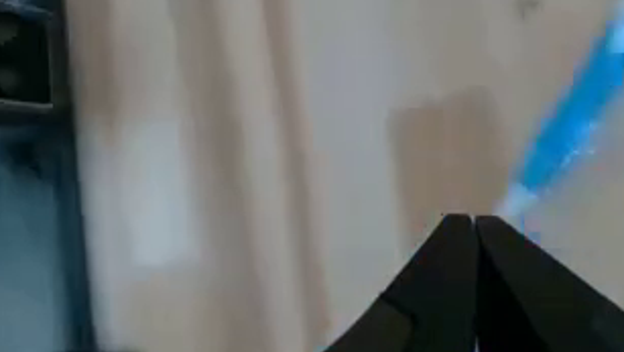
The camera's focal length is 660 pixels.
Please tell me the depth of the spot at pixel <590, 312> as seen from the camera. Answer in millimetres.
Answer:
68mm
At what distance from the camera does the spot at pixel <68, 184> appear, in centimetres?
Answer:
30.6cm
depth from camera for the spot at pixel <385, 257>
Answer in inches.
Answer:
9.1in
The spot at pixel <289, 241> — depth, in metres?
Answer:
0.250m
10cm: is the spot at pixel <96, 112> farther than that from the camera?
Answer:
Yes
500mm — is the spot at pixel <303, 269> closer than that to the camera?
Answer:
Yes
